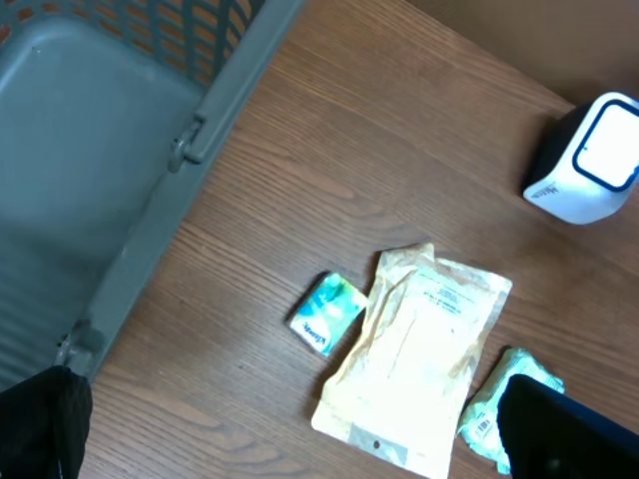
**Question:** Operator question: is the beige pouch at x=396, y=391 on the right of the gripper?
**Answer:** yes

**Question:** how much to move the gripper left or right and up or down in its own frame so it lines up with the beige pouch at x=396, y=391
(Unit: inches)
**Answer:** 4.3 in right, 10.1 in down

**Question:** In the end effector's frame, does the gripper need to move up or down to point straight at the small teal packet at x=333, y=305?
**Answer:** down

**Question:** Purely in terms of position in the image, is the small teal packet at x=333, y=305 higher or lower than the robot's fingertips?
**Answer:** higher

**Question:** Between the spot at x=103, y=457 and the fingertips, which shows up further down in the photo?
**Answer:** the spot at x=103, y=457

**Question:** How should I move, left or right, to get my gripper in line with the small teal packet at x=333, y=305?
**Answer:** right

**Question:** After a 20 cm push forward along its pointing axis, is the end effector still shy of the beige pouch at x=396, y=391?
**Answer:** yes

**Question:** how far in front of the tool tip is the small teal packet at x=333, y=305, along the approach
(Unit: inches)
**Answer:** 11.6 in

